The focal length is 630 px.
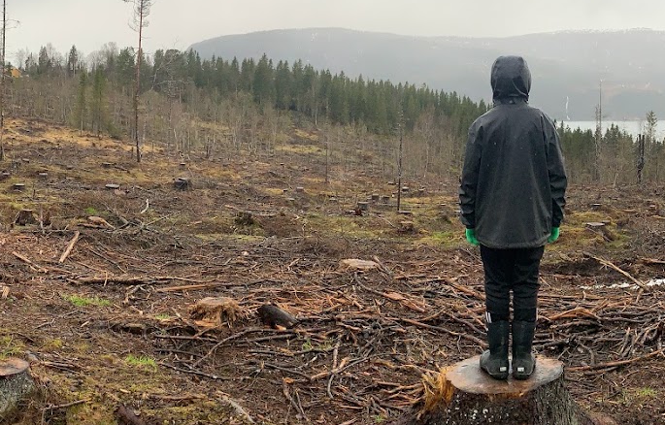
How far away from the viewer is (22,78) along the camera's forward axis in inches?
3046

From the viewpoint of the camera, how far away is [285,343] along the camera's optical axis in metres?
8.16

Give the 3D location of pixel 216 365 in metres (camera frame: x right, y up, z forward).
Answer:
(-1.37, -1.80, 7.41)

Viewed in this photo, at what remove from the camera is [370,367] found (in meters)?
7.36

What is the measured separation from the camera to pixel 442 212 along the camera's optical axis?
28.6 m

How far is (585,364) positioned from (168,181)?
89.7ft

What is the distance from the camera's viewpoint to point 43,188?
24.4 metres

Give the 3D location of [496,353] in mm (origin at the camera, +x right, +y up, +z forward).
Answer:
(1213, -1044, 4625)

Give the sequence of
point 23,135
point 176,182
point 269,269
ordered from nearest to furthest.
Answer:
point 269,269, point 176,182, point 23,135

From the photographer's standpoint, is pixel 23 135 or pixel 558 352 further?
pixel 23 135

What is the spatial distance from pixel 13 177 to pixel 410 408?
26750 mm

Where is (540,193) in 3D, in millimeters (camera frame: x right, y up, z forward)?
(1470, 133, 4407)

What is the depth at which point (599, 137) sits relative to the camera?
71.1 metres

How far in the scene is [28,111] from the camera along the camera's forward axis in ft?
246

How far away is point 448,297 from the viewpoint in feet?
35.0

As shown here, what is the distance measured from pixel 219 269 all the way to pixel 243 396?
6.59 m

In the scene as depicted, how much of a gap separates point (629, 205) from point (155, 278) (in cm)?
2786

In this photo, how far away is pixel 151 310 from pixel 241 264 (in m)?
4.21

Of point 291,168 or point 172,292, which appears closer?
point 172,292

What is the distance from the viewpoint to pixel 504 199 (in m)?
4.40

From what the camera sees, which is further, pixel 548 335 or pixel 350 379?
pixel 548 335

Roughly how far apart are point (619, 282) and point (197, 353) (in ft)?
30.0

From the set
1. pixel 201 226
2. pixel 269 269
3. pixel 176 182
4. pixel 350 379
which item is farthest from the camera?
pixel 176 182
